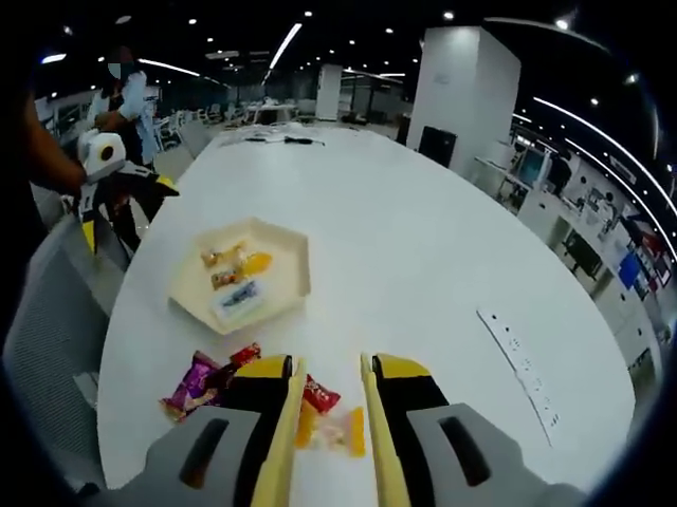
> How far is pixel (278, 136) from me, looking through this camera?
104.0 centimetres
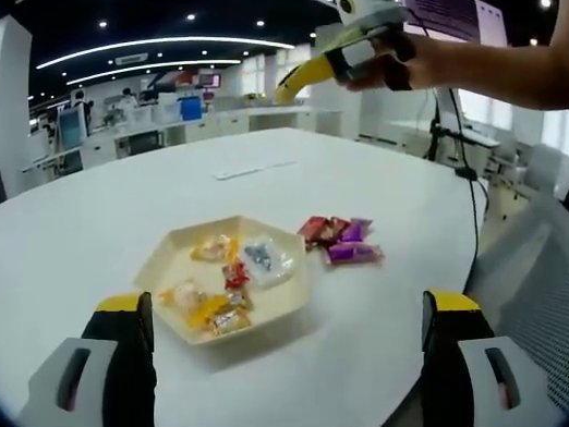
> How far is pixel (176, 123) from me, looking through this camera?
211.5 centimetres
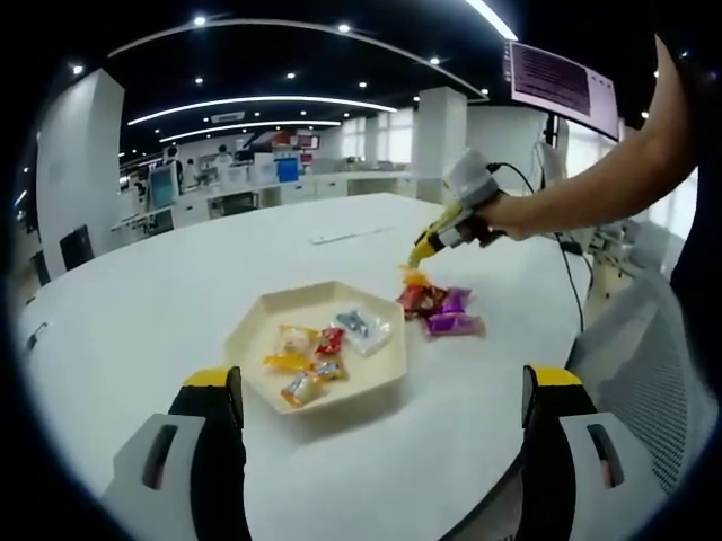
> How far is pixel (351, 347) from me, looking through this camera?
27.0 centimetres
